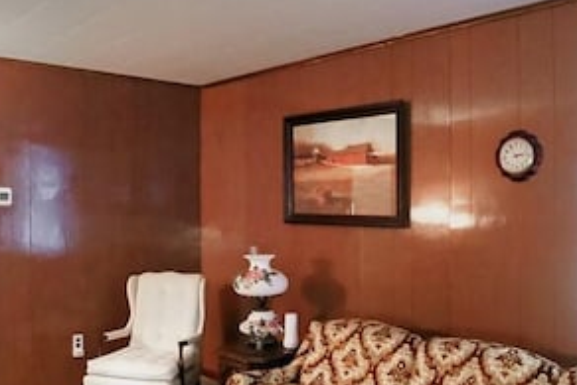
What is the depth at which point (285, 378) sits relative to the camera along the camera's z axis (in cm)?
347

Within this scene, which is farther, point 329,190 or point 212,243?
point 212,243

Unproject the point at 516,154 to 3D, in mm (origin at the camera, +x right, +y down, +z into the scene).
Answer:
(1166, -192, 3099)

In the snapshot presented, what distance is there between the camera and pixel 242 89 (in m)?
4.81

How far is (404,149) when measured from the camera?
3646 mm

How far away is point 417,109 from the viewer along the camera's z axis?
3589 millimetres

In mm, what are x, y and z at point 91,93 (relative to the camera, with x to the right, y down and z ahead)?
(-1483, -745, 4547)

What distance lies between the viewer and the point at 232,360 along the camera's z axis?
145 inches

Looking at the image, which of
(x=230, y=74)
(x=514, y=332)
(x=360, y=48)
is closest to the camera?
(x=514, y=332)

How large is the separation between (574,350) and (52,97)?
12.1ft

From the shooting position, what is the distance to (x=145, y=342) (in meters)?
4.28

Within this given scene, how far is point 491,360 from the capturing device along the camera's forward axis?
2838 mm

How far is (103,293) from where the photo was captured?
4601 mm

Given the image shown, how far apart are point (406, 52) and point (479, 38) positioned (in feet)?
1.59

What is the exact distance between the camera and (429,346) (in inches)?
122

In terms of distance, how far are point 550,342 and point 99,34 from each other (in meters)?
2.99

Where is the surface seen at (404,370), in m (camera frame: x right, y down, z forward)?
(0.59, 0.91, 3.09)

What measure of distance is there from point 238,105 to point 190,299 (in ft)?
5.26

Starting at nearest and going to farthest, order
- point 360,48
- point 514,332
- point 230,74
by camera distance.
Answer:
point 514,332, point 360,48, point 230,74

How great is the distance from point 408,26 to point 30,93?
2.65m

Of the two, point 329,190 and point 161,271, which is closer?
point 329,190

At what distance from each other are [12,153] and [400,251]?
8.94ft

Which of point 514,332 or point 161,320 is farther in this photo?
point 161,320
